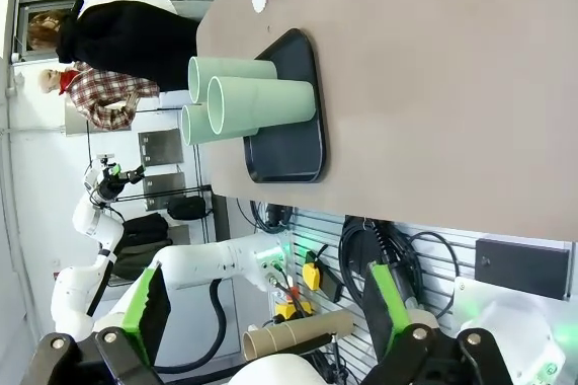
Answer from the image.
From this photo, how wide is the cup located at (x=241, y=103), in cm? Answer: 7.2 centimeters
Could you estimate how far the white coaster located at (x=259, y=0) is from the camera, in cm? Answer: 72.0 centimeters
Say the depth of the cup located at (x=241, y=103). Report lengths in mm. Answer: 513 millimeters
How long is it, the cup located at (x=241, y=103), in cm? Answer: 17.1 centimeters
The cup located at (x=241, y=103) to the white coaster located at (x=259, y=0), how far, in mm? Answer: 343 millimeters
